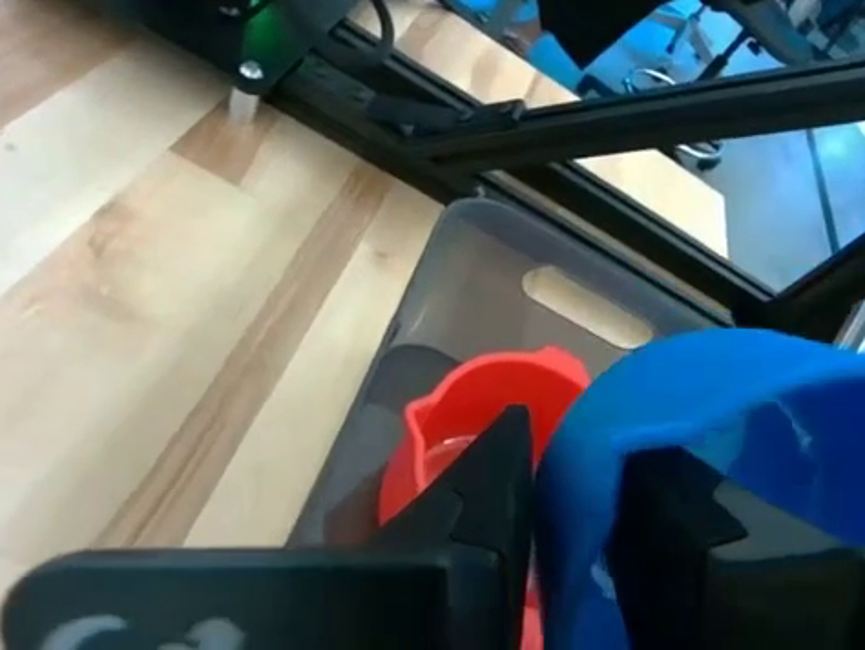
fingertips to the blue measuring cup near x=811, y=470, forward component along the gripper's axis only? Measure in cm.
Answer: 0.7 cm
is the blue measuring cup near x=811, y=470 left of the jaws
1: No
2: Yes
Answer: 1
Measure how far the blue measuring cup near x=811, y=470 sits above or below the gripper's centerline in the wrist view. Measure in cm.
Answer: Down: 1.3 cm
